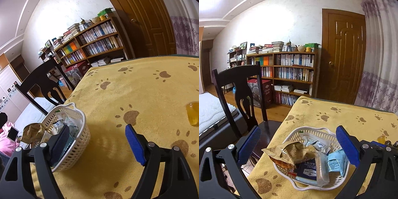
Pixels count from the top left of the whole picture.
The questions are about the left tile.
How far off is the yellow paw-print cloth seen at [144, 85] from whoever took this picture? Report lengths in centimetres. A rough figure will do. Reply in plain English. The distance between the lens and the yellow paw-print cloth seen at [144, 85] is 27 cm.
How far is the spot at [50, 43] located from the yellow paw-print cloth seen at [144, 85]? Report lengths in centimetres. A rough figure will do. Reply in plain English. The Euclidean distance from the spot at [50, 43] to the yellow paw-print cloth seen at [144, 85] measures 289 cm.
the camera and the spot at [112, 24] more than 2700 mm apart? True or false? False
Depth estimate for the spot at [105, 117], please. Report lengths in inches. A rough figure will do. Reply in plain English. From where the picture was taken, the spot at [105, 117] is about 10 in away.
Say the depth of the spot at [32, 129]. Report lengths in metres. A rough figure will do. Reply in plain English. The spot at [32, 129] is at a depth of 0.18 m.
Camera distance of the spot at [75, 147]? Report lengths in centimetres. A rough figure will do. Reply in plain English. Measured from the camera, the spot at [75, 147] is 15 cm away.
